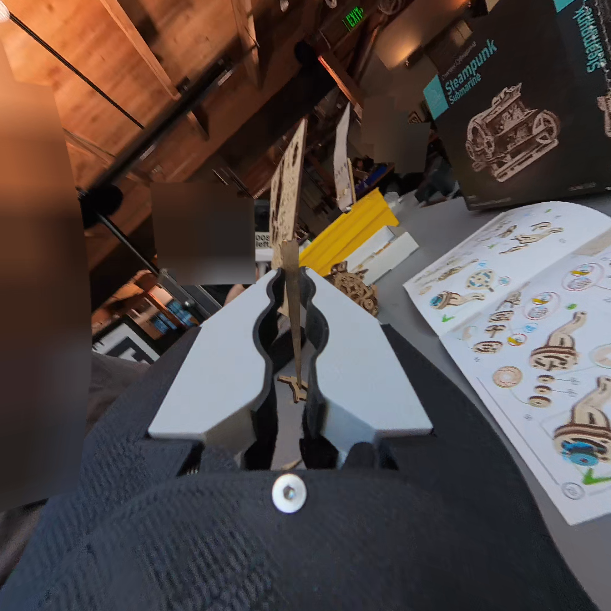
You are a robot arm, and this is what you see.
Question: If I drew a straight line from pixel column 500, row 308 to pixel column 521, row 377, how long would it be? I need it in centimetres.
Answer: Roughly 6.6 centimetres.

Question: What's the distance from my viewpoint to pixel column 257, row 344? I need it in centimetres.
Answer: Roughly 8.8 centimetres.

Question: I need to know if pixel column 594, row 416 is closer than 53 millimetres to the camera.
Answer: Nope.

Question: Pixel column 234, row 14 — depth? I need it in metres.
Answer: Roughly 3.377 metres.

